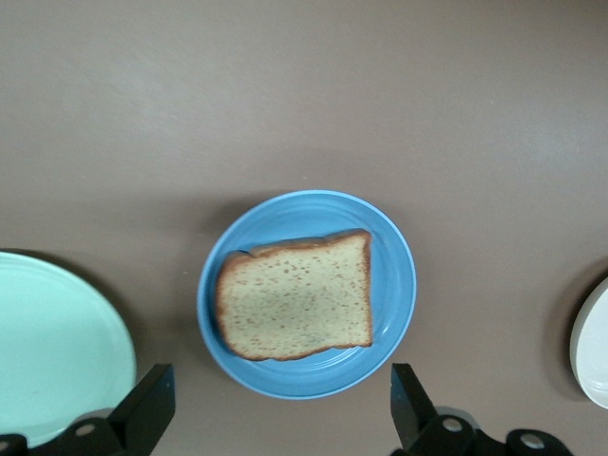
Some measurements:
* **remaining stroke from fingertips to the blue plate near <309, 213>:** 0.173 metres.
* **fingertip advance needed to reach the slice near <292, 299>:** 0.165 metres.
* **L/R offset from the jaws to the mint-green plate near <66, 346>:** 0.191 metres to the left.
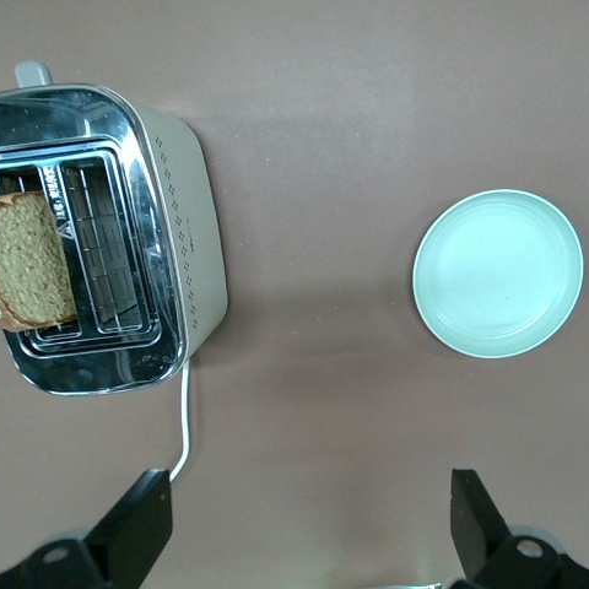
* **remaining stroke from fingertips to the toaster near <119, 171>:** 0.210 metres.
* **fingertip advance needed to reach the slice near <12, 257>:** 0.194 metres.
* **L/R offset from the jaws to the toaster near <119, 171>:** 0.161 metres to the left.
